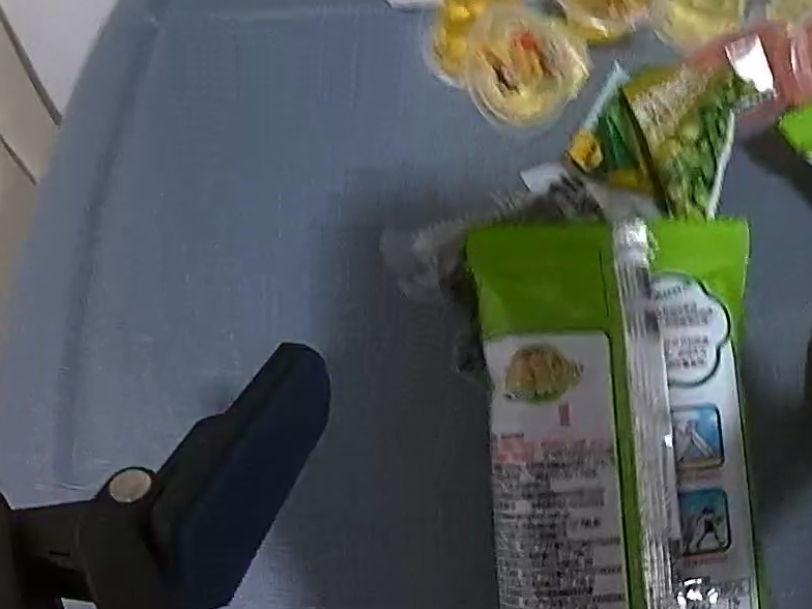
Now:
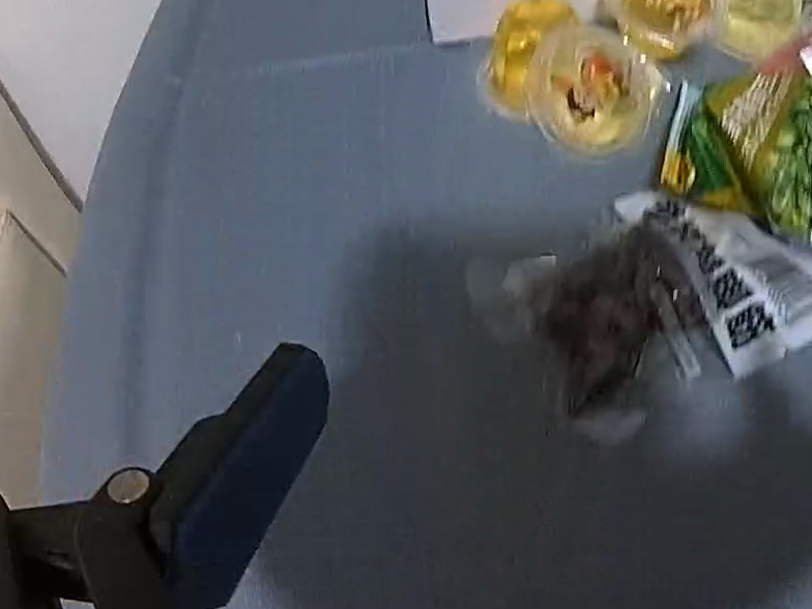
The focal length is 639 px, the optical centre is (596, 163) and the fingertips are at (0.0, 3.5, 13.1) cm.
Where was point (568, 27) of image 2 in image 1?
[508, 4]
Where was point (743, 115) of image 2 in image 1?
[659, 105]
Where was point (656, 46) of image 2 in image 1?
[592, 29]
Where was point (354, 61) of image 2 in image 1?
[315, 16]
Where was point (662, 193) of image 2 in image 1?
[568, 169]
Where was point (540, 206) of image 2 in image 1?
[462, 170]
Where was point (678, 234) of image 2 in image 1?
[576, 208]
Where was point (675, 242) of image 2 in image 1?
[573, 217]
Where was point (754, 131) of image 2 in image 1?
[665, 121]
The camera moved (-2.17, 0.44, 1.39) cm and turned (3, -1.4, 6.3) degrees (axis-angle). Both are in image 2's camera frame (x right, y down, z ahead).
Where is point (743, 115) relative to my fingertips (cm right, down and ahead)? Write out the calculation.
Same point in image 1: (659, 105)
Lens distortion: small
Without the rotation = (659, 105) rotated by (-3, 1.4, -6.3) degrees = (670, 131)
Parallax in x = 670 - 743 = -73 px
Pixels from centre = 670 - 596 = 74 px
Depth = (focal length · move right - pixels from centre · move ahead) / parallax = (639 · (-2.17) - 74 · 1.39) / (-73) = (-1386.63 - 102.86) / (-73) = -1489.49 / (-73) = 20.4 cm
Right of the camera = (x - centre x) · depth / focal length = (743 - 596) · 20.4 / 639 = 4.7 cm
Down from the camera = (y - centre y) · depth / focal length = (115 - 163) · 20.4 / 639 = -1.5 cm
From the fingertips = (right, down, depth) - fingertips = (4.7, -1.5, 20.4) - (0.0, 3.5, 13.1) = (4.7, -5.0, 7.3) cm
Would closing now pinch that exact spot? no
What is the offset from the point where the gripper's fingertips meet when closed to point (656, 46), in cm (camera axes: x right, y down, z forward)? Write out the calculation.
Same point in image 1: (592, 29)
Lens distortion: small
Without the rotation = (592, 29) rotated by (-3, 1.4, -6.3) degrees = (595, 64)
Parallax in x = 595 - 656 = -61 px
Pixels from centre = 595 - 596 = -1 px
Depth = (focal length · move right - pixels from centre · move ahead) / parallax = (639 · (-2.17) - (-1) · 1.39) / (-61) = (-1386.63 - (-1.39)) / (-61) = -1385.24 / (-61) = 22.7 cm
Right of the camera = (x - centre x) · depth / focal length = (656 - 596) · 22.7 / 639 = 2.1 cm
Down from the camera = (y - centre y) · depth / focal length = (46 - 163) · 22.7 / 639 = -4.2 cm
From the fingertips = (right, down, depth) - fingertips = (2.1, -4.2, 22.7) - (0.0, 3.5, 13.1) = (2.1, -7.7, 9.6) cm
Would closing now pinch that exact spot? no
